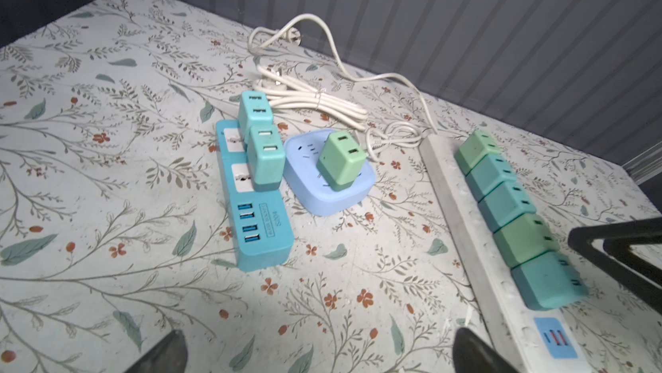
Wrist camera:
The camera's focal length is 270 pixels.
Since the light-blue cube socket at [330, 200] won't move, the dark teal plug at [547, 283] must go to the left in the image to meet it.
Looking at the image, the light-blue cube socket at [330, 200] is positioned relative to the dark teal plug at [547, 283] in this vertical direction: up.
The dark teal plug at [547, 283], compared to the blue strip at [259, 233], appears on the right side in the image.
